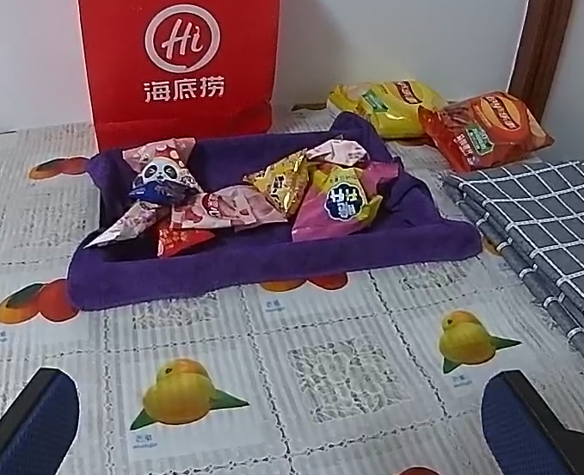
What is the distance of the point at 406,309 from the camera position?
0.468m

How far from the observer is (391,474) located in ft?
1.107

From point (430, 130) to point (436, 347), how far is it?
348mm

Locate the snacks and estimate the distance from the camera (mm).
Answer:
(255, 195), 549 mm

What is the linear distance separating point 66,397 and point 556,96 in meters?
0.919

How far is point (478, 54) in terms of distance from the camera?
81.8 centimetres

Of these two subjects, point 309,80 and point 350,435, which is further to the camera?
point 309,80

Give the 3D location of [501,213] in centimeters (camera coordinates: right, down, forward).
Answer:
(22.4, -2.5, 53.6)

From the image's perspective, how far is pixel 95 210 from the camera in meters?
0.550

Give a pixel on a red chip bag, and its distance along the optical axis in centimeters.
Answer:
(488, 131), 66.5 centimeters

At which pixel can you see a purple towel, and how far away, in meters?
(290, 264), 0.476 meters

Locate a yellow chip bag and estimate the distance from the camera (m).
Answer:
(384, 105), 0.697 m

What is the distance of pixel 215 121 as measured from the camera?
0.645 metres

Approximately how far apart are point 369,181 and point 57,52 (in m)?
0.453

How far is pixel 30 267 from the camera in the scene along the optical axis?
1.543 ft

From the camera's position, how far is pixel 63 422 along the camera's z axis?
100 millimetres

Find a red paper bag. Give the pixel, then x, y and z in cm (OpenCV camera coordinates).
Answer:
(182, 36), at (-12.2, -22.4, 55.3)

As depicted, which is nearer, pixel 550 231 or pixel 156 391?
pixel 156 391

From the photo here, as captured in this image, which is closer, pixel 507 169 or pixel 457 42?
pixel 507 169

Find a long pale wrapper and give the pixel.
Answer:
(131, 225)

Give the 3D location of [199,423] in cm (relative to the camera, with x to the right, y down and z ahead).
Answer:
(-6.6, 13.4, 36.0)

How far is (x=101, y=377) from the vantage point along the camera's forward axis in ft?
1.263

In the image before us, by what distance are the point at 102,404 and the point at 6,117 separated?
1.642 feet
